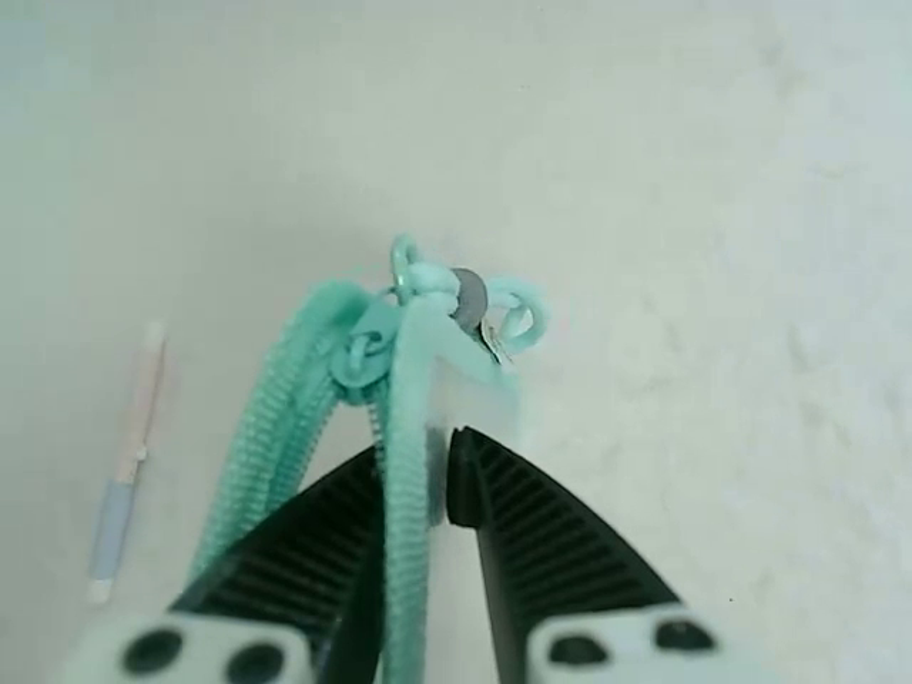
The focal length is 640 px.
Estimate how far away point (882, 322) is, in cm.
26.1
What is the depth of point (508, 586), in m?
0.10
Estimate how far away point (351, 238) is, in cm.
30.0
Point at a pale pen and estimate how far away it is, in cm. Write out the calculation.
Position in the image: (124, 456)
Endpoints: (94, 601), (162, 324)
Apparent size = sqrt((162 - 94)^2 + (601 - 324)^2) = 285 px
True size: about 13.8 cm
Distance = focal length * true size / apparent size = 640 * 13.8 / 285 = 31.0 cm
